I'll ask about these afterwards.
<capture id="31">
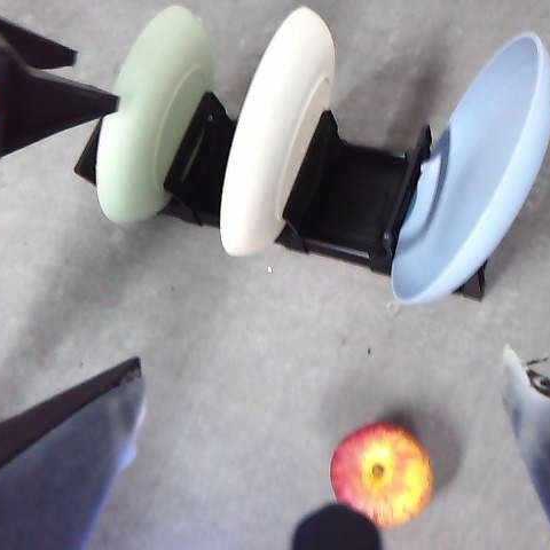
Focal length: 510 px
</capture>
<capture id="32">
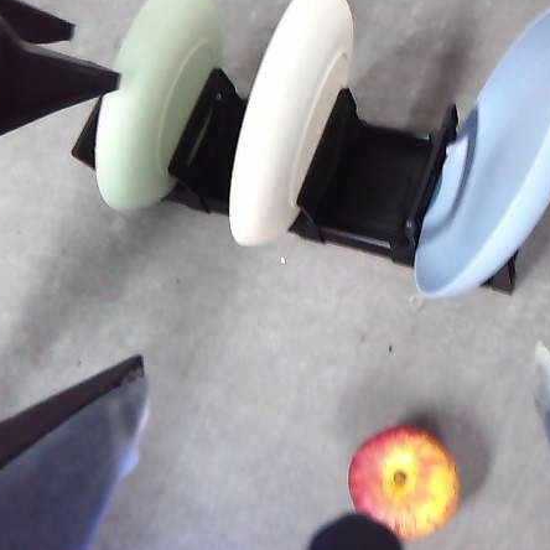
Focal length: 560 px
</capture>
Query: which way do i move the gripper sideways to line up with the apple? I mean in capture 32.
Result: right
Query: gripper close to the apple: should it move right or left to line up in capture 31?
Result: right
